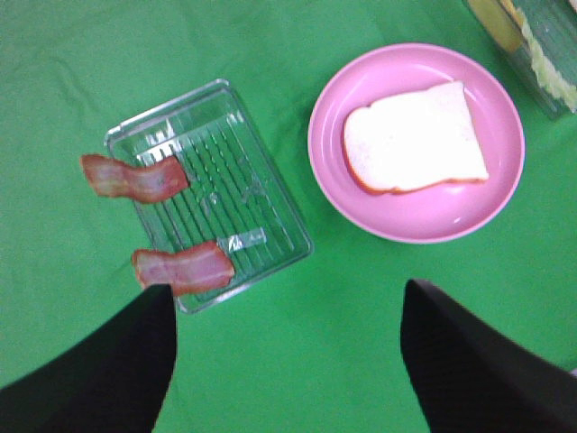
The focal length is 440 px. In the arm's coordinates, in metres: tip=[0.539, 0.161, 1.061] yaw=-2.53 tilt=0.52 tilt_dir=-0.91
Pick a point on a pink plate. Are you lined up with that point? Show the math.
Pink plate: at (442, 212)
Where the gripper would land: (289, 279)
Error right in the image: about 0.153 m
Error up in the image: about 0.069 m
Image right, in the arm's axes = (cos(yaw), sin(yaw)) = (cos(-2.53), sin(-2.53)) = (-0.819, -0.574)
Image up, in the arm's axes = (-sin(yaw), cos(yaw)) = (0.574, -0.819)
Move = error right * image right + error up * image up = 0.153 * (-0.819, -0.574) + 0.069 * (0.574, -0.819) = (-0.086, -0.144) m
Target = tip + move = (0.539, 0.161) + (-0.086, -0.144) = (0.453, 0.017) m
Length of the move = sqrt((-0.086)^2 + (-0.144)^2) = 0.168 m
Lined up (within 0.02 m)? 0.168 >= 0.02, so no
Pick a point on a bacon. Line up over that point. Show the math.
Bacon: at (153, 184)
Where the gripper would land: (289, 279)
Error right in the image: about -0.141 m
Error up in the image: about 0.097 m
Image right, in the arm's axes = (cos(yaw), sin(yaw)) = (cos(-2.53), sin(-2.53)) = (-0.819, -0.574)
Image up, in the arm's axes = (-sin(yaw), cos(yaw)) = (0.574, -0.819)
Move = error right * image right + error up * image up = -0.141 * (-0.819, -0.574) + 0.097 * (0.574, -0.819) = (0.171, 0.001) m
Target = tip + move = (0.539, 0.161) + (0.171, 0.001) = (0.710, 0.162) m
Length of the move = sqrt(0.171^2 + 0.001^2) = 0.171 m
Lined up to begin with (within 0.02 m)? 0.171 >= 0.02, so no
